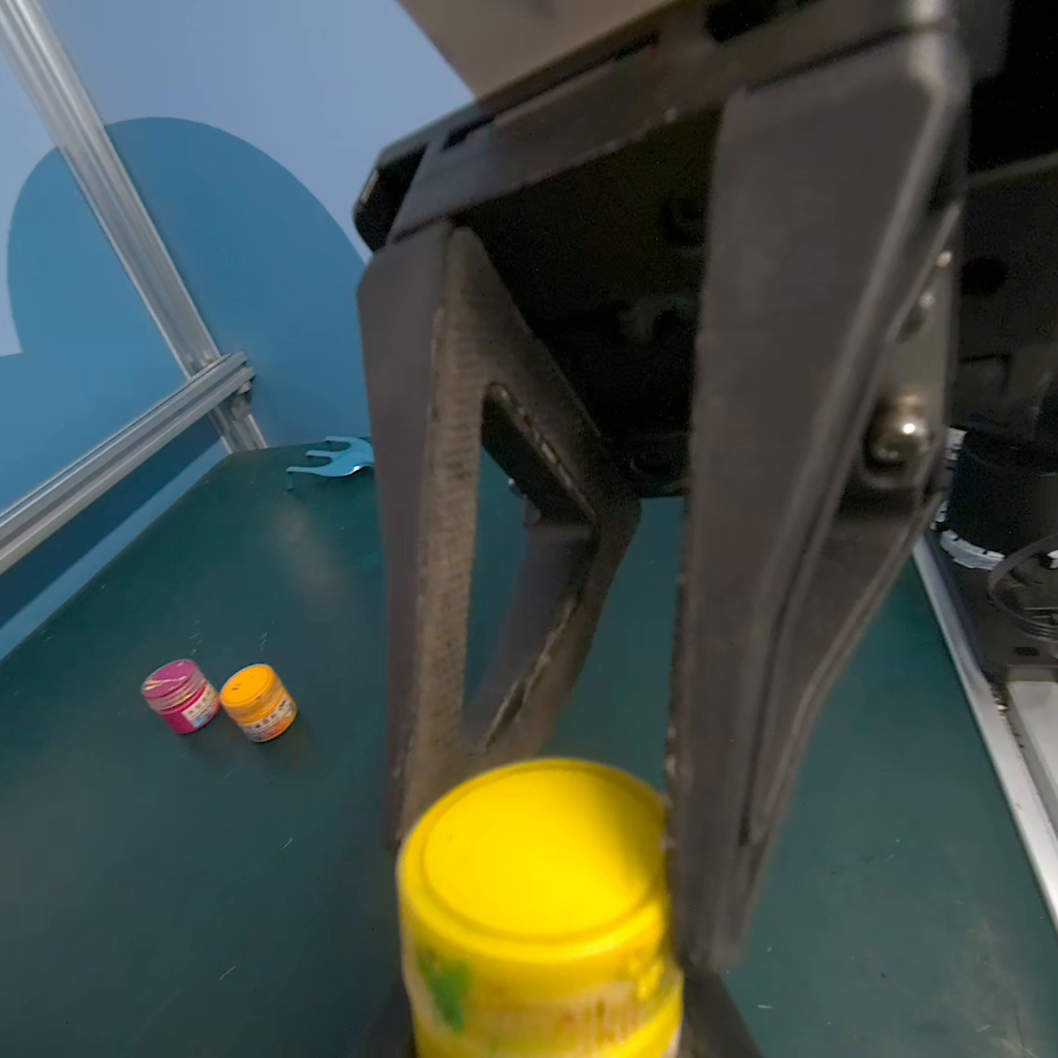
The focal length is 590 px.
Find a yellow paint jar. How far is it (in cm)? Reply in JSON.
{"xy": [540, 967], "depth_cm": 5.9}
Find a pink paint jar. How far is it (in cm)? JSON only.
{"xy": [182, 696], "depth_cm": 36.8}
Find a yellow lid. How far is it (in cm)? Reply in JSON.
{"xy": [247, 689], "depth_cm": 35.0}
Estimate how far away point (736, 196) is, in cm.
6.2
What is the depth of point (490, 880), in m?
0.065
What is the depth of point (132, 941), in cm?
28.1
